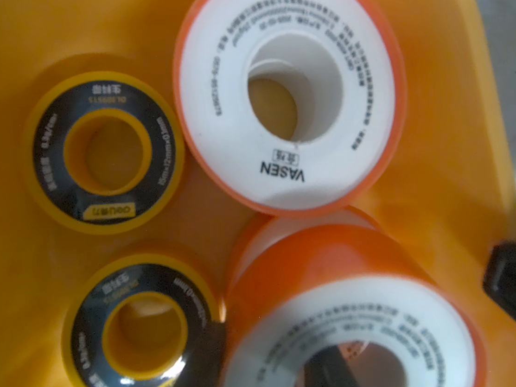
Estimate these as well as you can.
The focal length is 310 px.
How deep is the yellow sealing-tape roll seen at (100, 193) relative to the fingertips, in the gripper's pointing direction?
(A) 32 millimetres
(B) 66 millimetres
(A) 32 millimetres
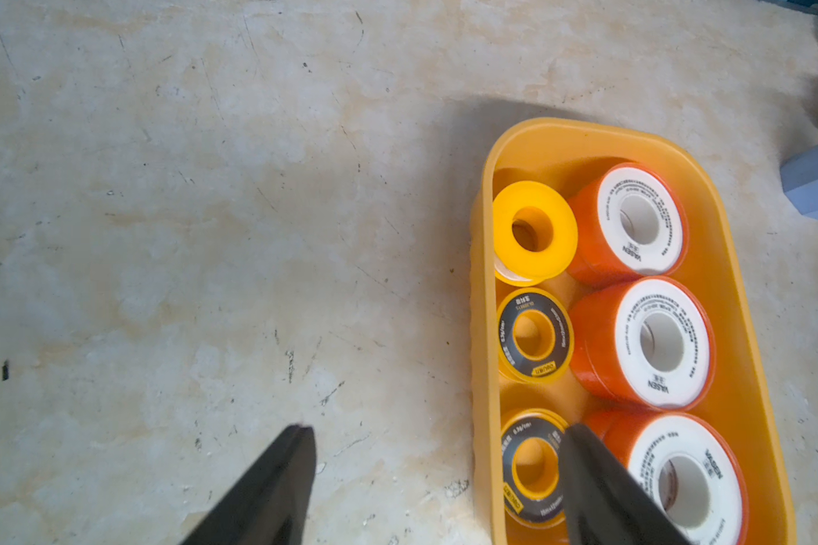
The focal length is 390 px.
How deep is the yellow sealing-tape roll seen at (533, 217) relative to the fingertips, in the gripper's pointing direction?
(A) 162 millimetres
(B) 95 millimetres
(A) 162 millimetres
